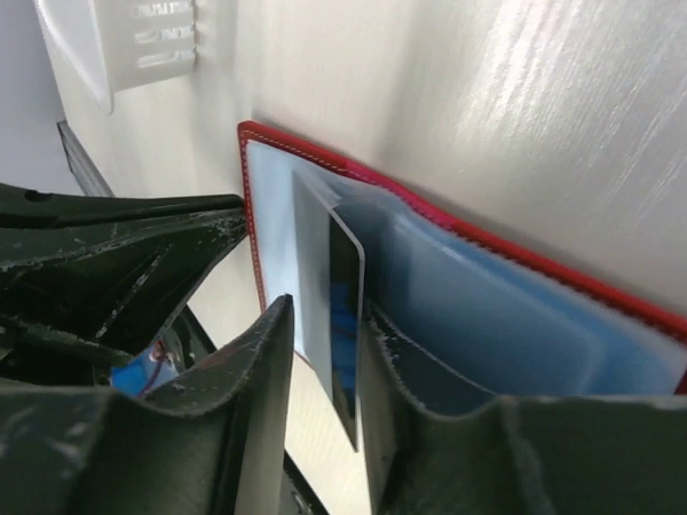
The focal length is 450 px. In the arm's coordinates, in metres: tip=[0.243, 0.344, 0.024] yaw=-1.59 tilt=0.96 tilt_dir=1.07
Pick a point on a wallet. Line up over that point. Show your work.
Wallet: pixel (515, 323)
Where the gripper would land: (329, 303)
Offset right in the image ≈ 0.060 m
Offset up in the image ≈ 0.024 m (measured parallel to the ground, though from here the point appears below the landing spot)
Image right, in the arm's axes = (cos(yaw), sin(yaw)) = (cos(-1.59), sin(-1.59)) = (-0.019, -1.000)
Image up, in the arm's axes = (-sin(yaw), cos(yaw)) = (1.000, -0.019)
Move = offset right × image right + offset up × image up = 0.060 × (-0.019, -1.000) + 0.024 × (1.000, -0.019) = (0.023, -0.060) m
New position = tip + move = (0.243, 0.344) + (0.023, -0.060) = (0.266, 0.284) m
Distance to move = √(0.023² + (-0.060)²) = 0.064 m
Lined up already (within 0.02 m)? 0.064 ≥ 0.02, so no
